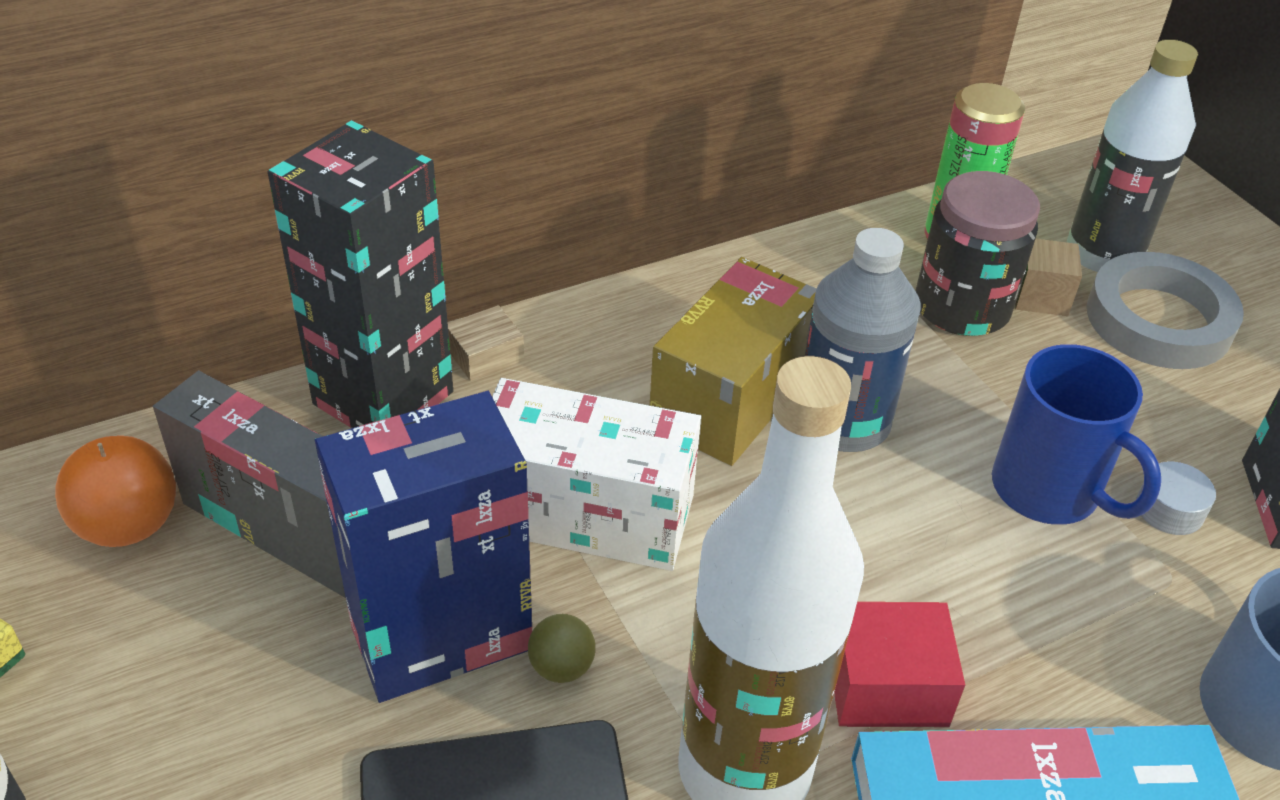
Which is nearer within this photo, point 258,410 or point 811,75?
point 258,410

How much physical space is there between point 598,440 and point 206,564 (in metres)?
0.261

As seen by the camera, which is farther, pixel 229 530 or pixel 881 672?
pixel 229 530

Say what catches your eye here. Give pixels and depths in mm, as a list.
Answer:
- box (250, 473): 787 mm

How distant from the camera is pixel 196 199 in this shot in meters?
1.077

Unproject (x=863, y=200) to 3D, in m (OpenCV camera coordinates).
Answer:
(0.245, -0.219, 1.454)

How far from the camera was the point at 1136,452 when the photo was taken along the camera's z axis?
0.823 metres

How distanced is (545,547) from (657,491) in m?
0.102

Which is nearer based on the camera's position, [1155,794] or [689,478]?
[1155,794]

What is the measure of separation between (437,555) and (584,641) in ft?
0.373

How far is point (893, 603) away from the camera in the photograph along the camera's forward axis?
778 millimetres

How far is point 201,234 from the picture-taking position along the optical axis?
1101 millimetres

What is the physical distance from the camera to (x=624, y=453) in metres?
0.809

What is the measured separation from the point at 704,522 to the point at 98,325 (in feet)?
1.870

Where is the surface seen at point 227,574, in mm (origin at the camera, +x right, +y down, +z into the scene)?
(-259, 109, 831)

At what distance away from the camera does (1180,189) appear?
116.6cm

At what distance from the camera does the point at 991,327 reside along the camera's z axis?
100.6 cm

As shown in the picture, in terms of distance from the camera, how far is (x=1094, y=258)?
1072mm
